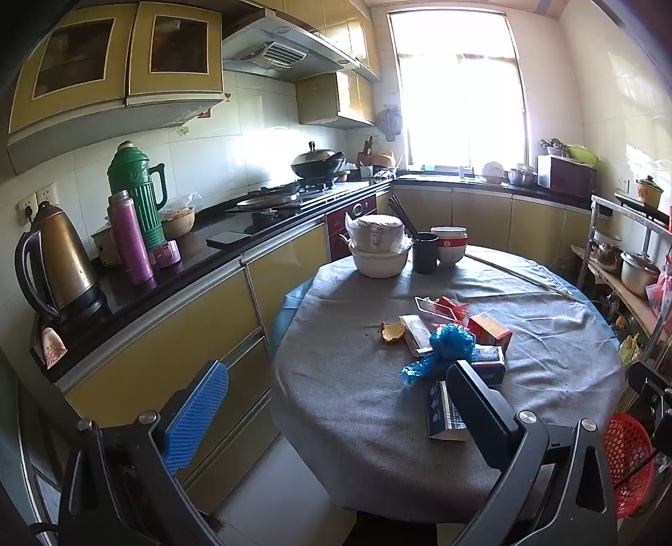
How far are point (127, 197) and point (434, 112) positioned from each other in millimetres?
2321

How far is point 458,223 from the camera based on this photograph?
5.163ft

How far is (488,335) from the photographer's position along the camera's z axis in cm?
39.1

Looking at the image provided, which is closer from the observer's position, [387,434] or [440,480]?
[440,480]

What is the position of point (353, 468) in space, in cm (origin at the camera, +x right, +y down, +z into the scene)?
(2.3, 23.2, 27.4)

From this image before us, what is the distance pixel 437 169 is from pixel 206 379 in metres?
2.360

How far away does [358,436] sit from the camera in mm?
307

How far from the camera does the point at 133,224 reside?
389 mm

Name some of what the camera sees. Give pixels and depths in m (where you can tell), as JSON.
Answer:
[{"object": "crumpled blue plastic bag", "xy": [447, 347], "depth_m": 0.358}, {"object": "red wrapper", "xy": [452, 307], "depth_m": 0.501}, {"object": "orange box", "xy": [489, 330], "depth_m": 0.395}, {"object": "kettle", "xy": [55, 269]}, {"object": "orange peel", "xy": [393, 332], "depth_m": 0.480}, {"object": "red basket", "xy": [626, 462]}]

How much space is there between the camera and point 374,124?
1.937m

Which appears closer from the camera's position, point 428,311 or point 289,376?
point 289,376

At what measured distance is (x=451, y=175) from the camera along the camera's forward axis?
1849 millimetres

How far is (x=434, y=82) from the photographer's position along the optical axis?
1.589 meters

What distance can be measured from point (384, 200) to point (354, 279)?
103.6cm

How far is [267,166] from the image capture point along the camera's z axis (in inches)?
53.87

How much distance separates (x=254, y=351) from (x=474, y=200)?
158.2 cm

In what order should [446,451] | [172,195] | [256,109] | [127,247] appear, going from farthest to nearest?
[256,109], [172,195], [127,247], [446,451]

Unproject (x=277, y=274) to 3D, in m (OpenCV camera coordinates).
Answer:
(-0.172, -0.040, 0.754)
